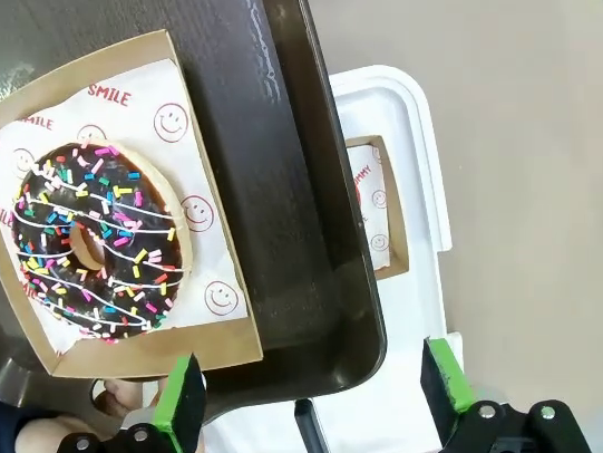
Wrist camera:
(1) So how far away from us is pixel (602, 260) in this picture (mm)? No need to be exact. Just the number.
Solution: 389
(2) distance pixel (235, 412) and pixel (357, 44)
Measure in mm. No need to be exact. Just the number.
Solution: 446
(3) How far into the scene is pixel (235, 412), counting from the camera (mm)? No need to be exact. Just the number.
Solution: 473
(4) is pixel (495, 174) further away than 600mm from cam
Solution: no
